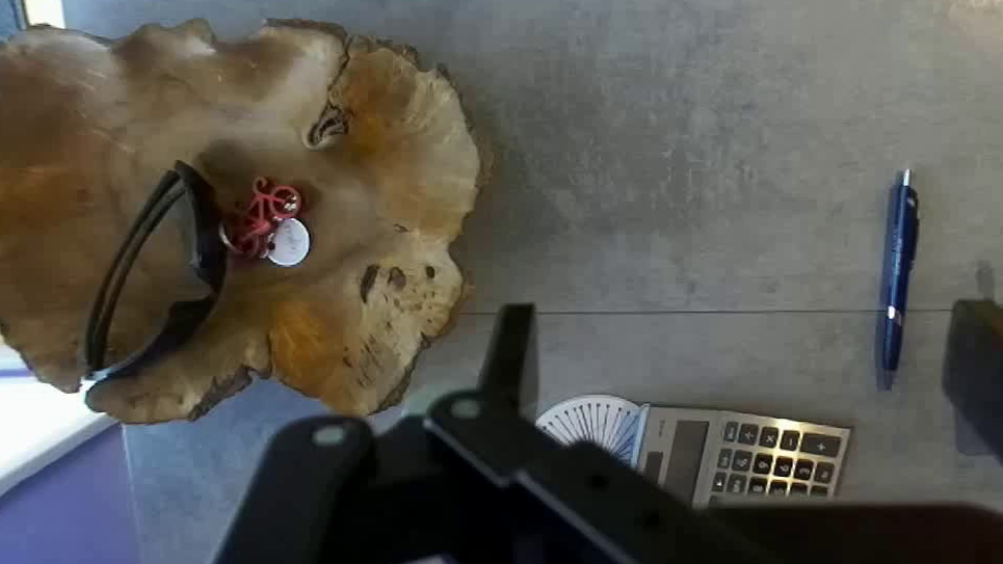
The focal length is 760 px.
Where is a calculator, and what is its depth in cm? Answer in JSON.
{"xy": [723, 457], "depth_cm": 49.5}
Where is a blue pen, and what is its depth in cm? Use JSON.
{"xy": [904, 215], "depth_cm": 46.8}
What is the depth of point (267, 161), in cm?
46.5
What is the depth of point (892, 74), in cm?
46.0
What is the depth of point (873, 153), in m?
0.470
